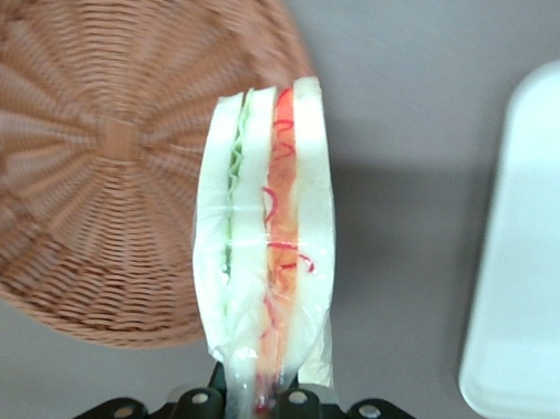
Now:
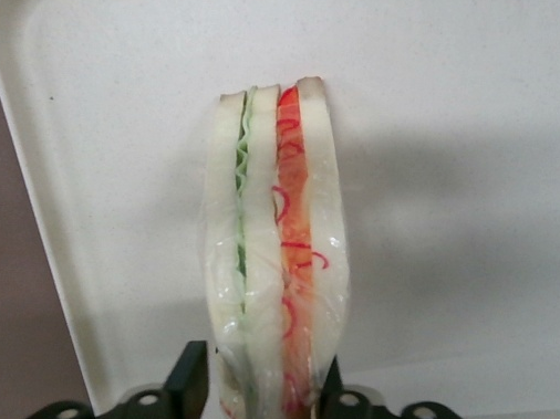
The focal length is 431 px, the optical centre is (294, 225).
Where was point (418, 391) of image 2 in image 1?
out of view
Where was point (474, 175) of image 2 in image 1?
out of view
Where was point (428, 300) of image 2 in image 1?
out of view
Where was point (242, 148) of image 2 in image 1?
moved
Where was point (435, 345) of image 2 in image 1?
out of view
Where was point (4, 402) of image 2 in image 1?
[381, 340]
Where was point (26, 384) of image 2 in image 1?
[404, 329]
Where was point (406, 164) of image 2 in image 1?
out of view
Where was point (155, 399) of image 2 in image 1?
on the gripper
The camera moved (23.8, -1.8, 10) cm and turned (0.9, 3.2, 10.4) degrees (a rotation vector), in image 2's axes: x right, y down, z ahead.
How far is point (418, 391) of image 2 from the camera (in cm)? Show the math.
Same point in image 1: out of view, so can't triangulate
Estimated depth ≈ 23.9 cm
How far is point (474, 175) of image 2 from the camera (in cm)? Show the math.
Same point in image 1: out of view, so can't triangulate
Estimated depth ≈ 20.2 cm
